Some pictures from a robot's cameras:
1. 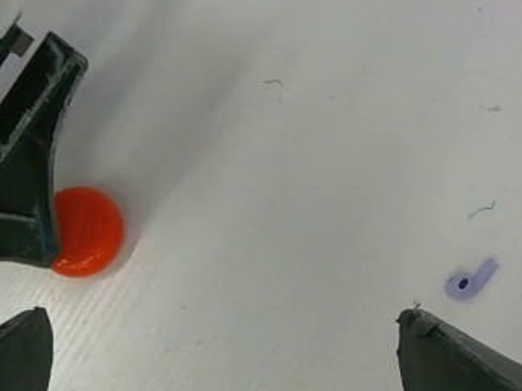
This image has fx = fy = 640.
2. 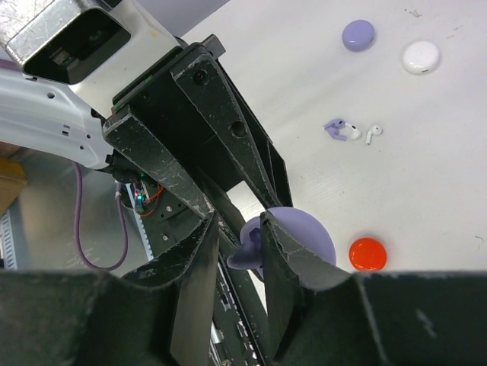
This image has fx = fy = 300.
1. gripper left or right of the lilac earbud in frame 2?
Left.
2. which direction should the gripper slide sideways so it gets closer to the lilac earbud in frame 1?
Right.
